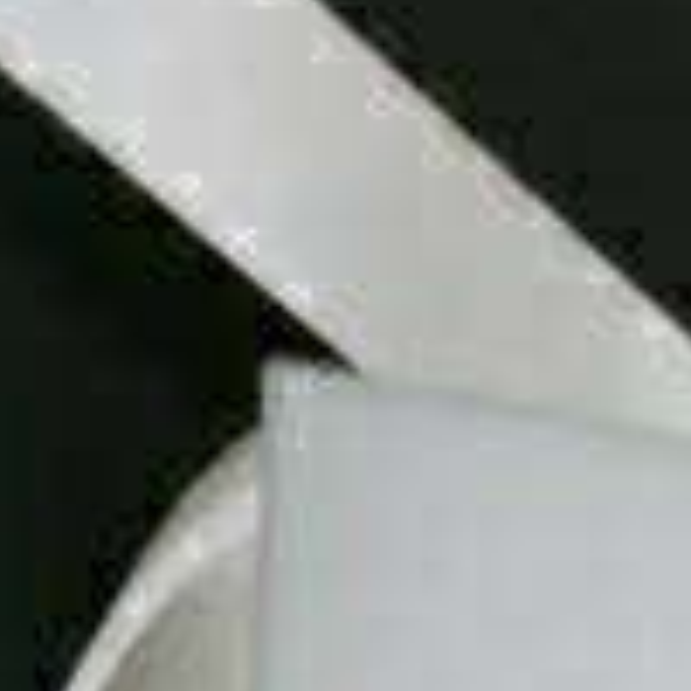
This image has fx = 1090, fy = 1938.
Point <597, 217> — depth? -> 16.3 centimetres
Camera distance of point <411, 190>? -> 13.4 centimetres
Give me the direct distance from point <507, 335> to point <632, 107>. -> 4.0 centimetres
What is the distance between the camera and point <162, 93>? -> 13.4 centimetres
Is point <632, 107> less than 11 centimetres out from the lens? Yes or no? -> no
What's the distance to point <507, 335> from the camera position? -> 13.5 centimetres
